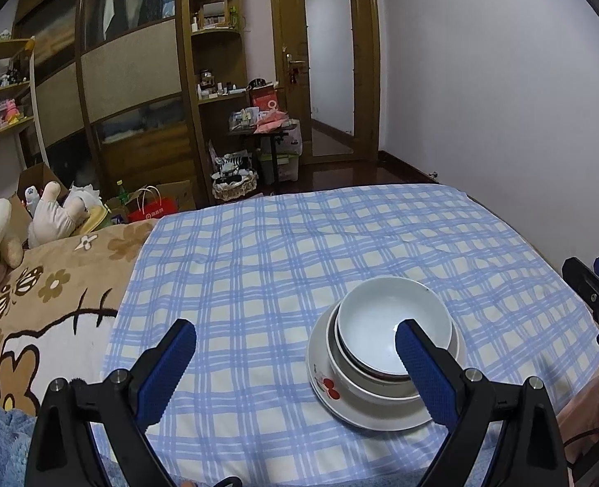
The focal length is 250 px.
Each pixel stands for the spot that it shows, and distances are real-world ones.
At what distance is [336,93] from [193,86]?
4.157ft

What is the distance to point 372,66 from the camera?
1.760 m

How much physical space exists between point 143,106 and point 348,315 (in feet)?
5.354

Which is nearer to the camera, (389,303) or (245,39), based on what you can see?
(389,303)

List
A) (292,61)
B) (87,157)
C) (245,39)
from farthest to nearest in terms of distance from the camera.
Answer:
1. (292,61)
2. (245,39)
3. (87,157)

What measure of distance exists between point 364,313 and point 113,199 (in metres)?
1.430

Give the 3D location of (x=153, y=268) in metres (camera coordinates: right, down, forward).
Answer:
(-0.273, 0.046, 0.419)

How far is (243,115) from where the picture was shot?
4.348ft

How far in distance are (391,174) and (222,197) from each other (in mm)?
1405

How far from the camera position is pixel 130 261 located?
0.449 metres

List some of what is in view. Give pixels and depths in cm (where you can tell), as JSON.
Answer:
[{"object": "blue checked cloth", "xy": [258, 270], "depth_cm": 41.1}, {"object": "cluttered side table", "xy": [267, 126], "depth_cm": 119.5}, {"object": "wardrobe", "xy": [134, 89], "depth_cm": 101.2}, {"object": "brown cartoon blanket", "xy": [44, 294]}, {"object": "door", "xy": [328, 72], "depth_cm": 177.7}]

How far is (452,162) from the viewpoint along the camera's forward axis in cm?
141.3

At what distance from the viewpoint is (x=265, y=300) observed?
0.359 m

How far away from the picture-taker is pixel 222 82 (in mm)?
1335

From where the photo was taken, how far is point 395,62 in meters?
1.627

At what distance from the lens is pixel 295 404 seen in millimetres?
232

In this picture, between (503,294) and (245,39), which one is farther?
(245,39)

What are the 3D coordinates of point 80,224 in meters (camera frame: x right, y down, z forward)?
(-0.831, -0.081, 0.698)
